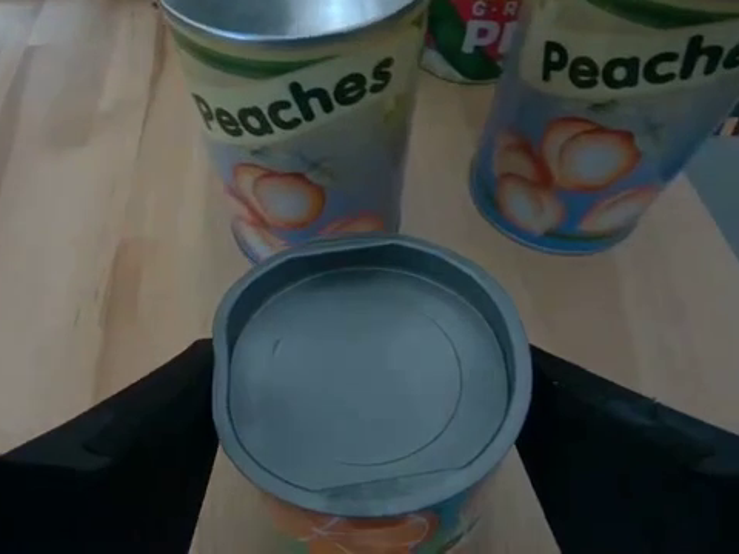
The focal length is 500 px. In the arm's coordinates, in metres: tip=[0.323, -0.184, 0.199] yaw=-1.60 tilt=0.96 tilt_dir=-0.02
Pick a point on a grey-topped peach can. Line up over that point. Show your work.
Grey-topped peach can: at (368, 387)
Spot straight below the gripper: (371, 369)
Gap right in the picture ≈ -0.002 m
Gap up in the picture ≈ -0.008 m
Picture right, in the arm's axes = (cos(yaw), sin(yaw)) = (cos(-1.60), sin(-1.60)) = (-0.029, -1.000)
Picture up, in the arm's axes = (-sin(yaw), cos(yaw)) = (1.000, -0.029)
Move = gap right * picture right + gap up * picture up = -0.002 * (-0.029, -1.000) + (-0.008) * (1.000, -0.029) = (-0.008, 0.002) m
New position = tip + move = (0.323, -0.184) + (-0.008, 0.002) = (0.315, -0.182) m
Distance to move = sqrt((-0.008)^2 + 0.002^2) = 0.008 m
Lined up to begin with (within 0.02 m)? 0.008 < 0.02, so yes
